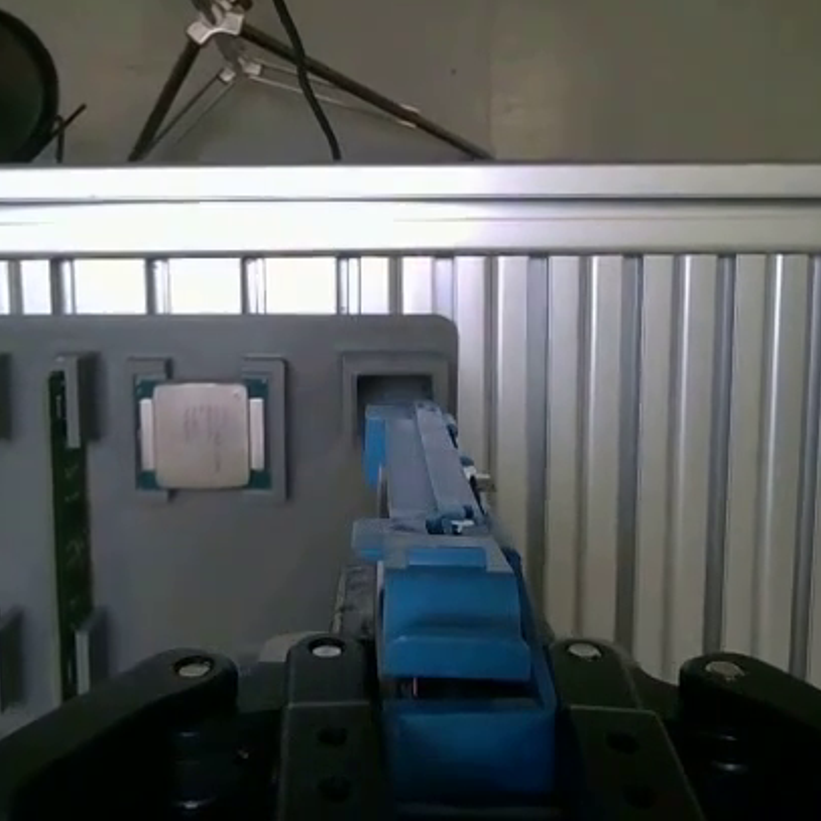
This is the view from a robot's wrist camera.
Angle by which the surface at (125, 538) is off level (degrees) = 3
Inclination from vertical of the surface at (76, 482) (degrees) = 17
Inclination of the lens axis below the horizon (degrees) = 79
